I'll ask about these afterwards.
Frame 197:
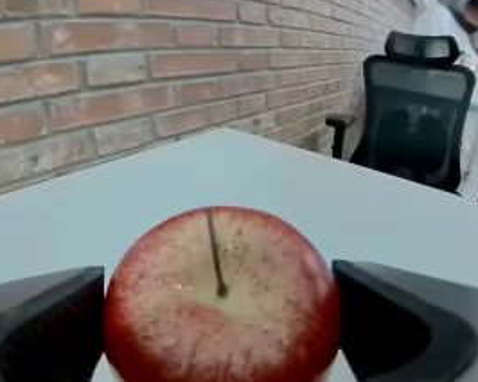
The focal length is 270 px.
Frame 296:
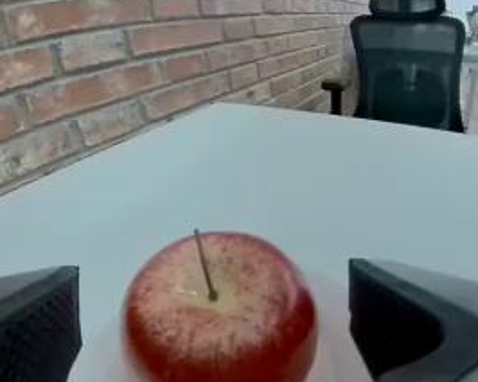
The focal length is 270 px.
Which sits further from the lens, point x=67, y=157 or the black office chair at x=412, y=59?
The black office chair at x=412, y=59.
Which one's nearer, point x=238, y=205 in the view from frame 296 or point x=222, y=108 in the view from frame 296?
Point x=238, y=205 in the view from frame 296.
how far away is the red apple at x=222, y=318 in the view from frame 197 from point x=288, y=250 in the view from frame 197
32 mm.
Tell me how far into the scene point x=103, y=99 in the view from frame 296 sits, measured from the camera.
373 mm.
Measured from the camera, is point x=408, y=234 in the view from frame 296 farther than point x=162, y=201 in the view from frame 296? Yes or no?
No.
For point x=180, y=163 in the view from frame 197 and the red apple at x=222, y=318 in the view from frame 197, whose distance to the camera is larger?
Point x=180, y=163 in the view from frame 197.
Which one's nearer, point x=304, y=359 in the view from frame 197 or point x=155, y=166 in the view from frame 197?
Point x=304, y=359 in the view from frame 197.
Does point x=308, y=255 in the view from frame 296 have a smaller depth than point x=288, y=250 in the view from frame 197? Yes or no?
No.
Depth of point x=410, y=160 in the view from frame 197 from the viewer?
1053 mm.
